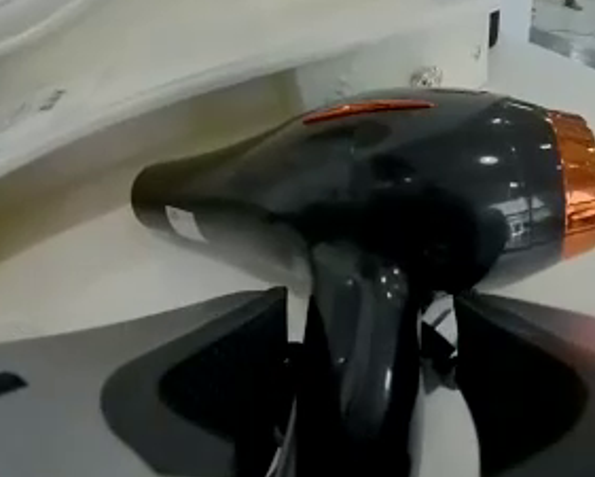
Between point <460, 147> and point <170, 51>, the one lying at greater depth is point <170, 51>.
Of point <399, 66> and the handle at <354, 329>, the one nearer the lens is the handle at <354, 329>.
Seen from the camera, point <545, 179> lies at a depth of 8 cm.
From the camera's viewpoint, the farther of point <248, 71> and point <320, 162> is point <248, 71>.
